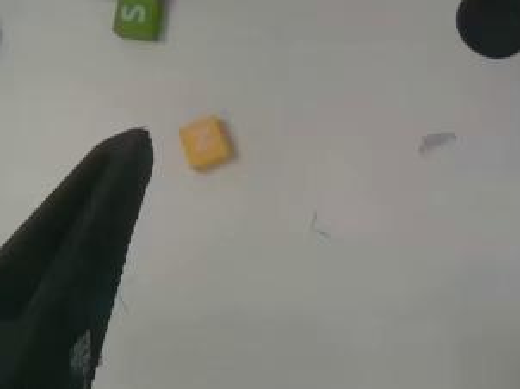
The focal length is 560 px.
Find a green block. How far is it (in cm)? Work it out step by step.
Location: (138, 14)
Edges: (116, 14), (161, 18)
Size in the image = √((161 - 116)² + (18 - 14)²) = 45 px
Actual size ≈ 3.3 cm
Distance = focal length × actual size / size in the image = 560 × 3.3 / 45 = 41.1 cm
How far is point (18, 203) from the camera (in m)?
0.406
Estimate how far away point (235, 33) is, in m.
0.421
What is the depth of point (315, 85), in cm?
41.5
